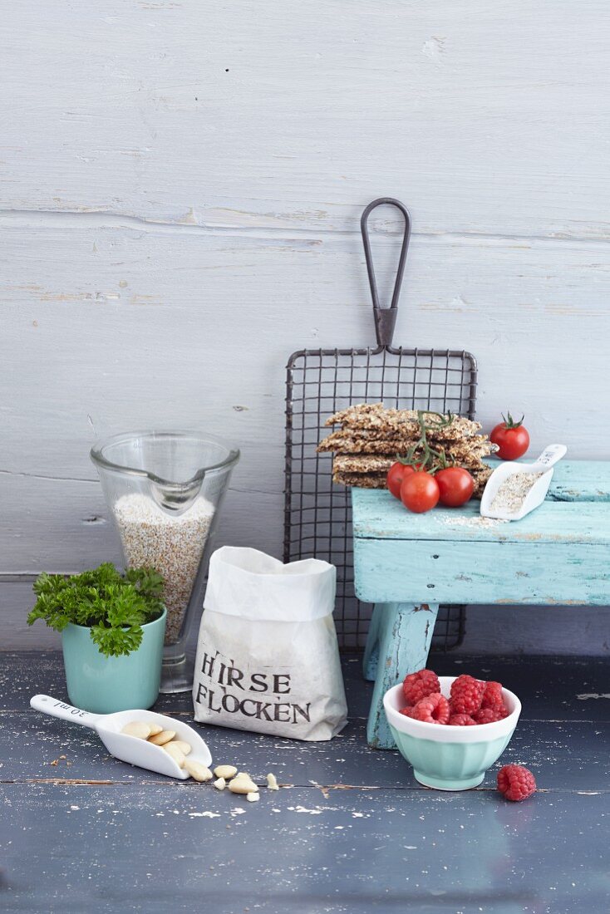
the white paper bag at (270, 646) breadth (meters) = 0.090
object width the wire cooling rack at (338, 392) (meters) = 0.133
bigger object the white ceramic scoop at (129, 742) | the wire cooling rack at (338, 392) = wire cooling rack
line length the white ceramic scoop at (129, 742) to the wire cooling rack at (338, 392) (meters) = 0.303
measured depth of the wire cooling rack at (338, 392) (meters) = 1.044
